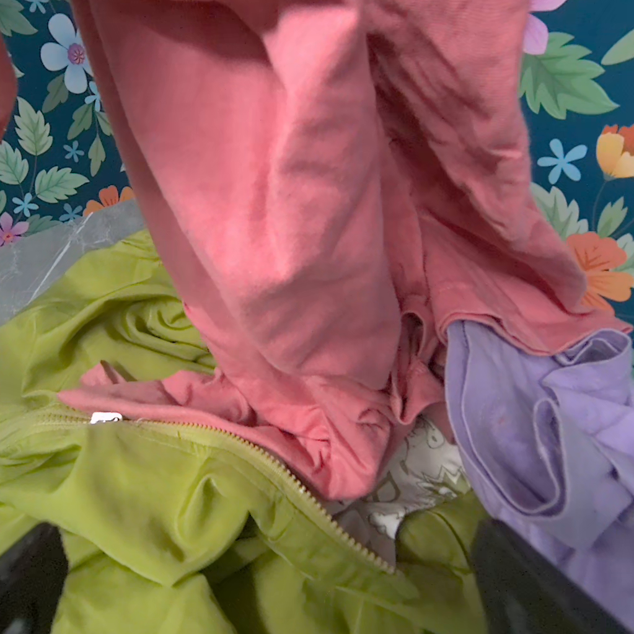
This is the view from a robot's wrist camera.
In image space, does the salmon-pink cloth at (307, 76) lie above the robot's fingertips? yes
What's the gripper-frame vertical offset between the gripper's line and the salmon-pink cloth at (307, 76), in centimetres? 8.8 centimeters up
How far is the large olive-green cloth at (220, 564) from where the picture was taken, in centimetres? approximately 22.2 centimeters
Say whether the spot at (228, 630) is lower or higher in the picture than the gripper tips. lower
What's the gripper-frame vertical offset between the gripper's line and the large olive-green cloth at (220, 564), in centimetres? 13.0 centimeters down
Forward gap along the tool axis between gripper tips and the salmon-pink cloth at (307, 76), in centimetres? approximately 5.0 centimeters
